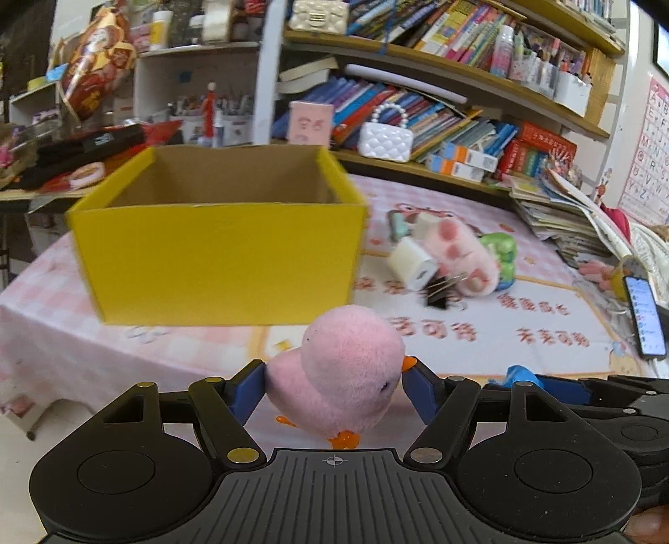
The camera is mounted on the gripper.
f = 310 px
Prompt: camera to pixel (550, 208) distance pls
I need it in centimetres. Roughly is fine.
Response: 55 centimetres

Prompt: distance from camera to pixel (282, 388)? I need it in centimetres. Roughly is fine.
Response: 12 centimetres

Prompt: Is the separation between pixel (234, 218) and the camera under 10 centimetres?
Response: no

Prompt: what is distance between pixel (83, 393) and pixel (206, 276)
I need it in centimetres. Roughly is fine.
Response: 25 centimetres

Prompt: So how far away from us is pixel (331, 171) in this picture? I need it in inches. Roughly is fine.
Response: 12 inches

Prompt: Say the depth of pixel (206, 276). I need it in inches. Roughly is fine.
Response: 9 inches

